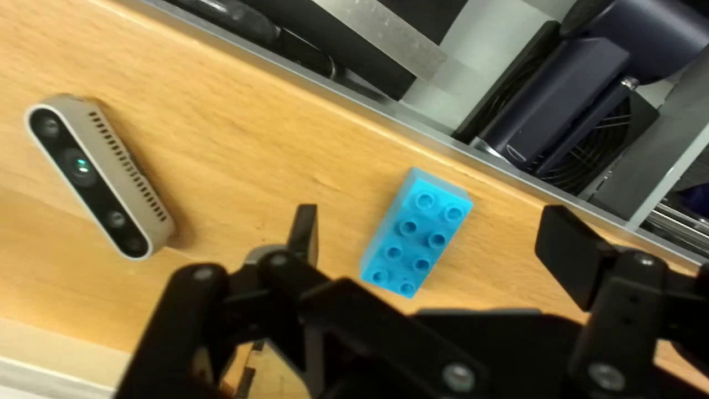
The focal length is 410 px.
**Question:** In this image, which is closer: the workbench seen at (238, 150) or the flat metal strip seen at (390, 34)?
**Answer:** The workbench

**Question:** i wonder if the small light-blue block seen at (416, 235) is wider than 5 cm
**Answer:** Nope

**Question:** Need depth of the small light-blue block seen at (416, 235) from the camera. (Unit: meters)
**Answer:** 0.225 m

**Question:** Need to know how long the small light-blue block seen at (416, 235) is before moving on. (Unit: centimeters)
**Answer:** 7.3 cm

